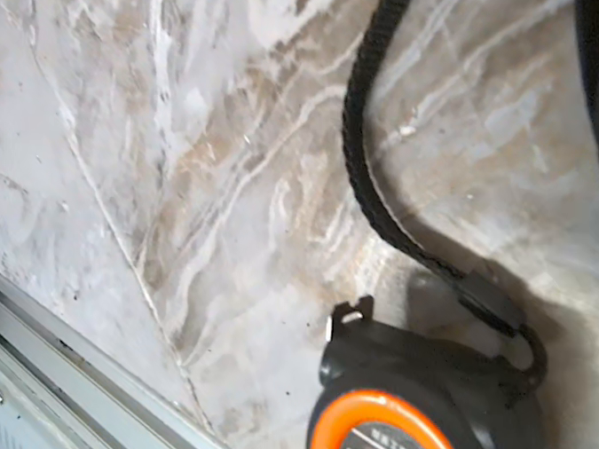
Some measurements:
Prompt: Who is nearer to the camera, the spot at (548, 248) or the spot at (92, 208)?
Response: spot at (548, 248)

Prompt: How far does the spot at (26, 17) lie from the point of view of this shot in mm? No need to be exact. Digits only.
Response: 286

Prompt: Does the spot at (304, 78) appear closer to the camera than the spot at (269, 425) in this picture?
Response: yep

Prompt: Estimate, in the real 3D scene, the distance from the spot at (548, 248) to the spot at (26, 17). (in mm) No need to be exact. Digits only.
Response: 258

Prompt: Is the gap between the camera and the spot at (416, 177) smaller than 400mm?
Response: yep

